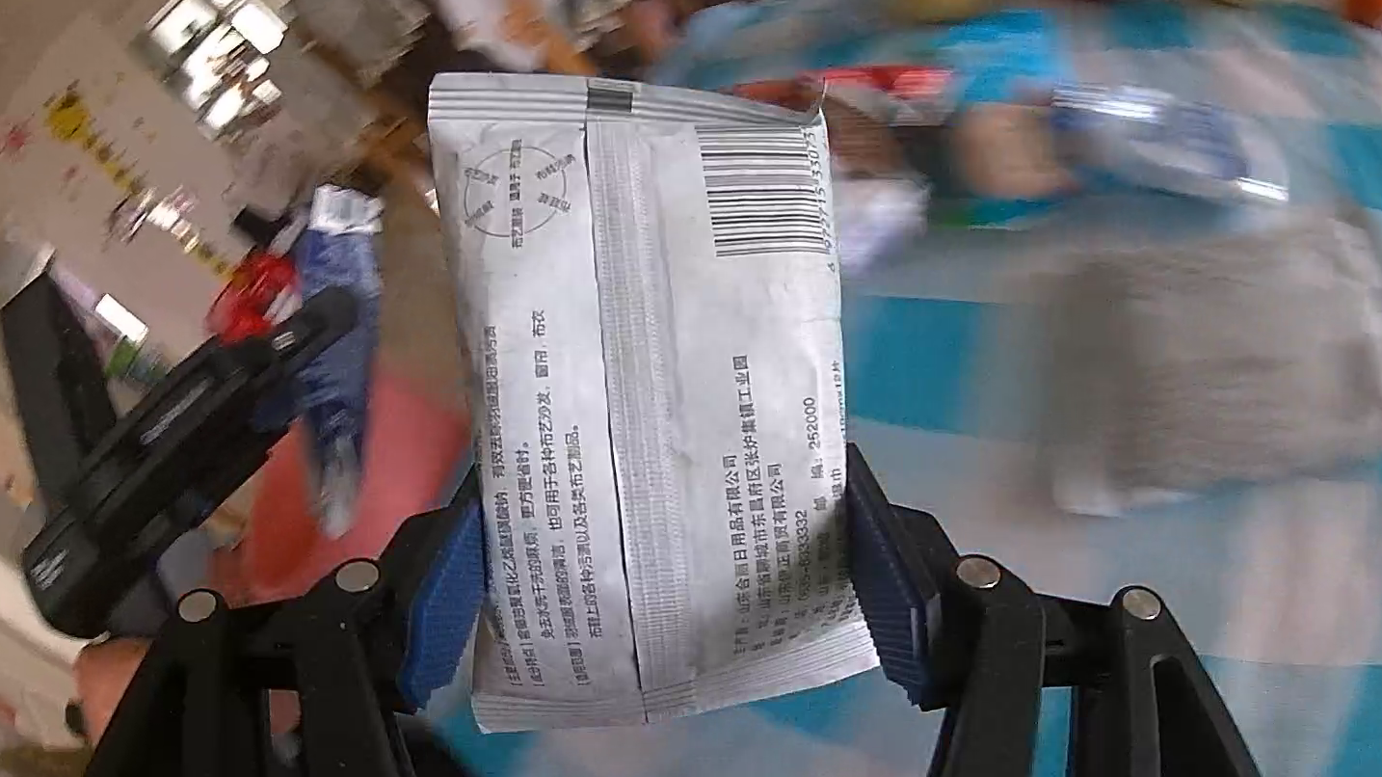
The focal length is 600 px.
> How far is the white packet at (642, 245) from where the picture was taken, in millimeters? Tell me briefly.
Close to 106 mm.
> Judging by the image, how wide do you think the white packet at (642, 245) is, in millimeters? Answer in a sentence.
My estimate is 67 mm.
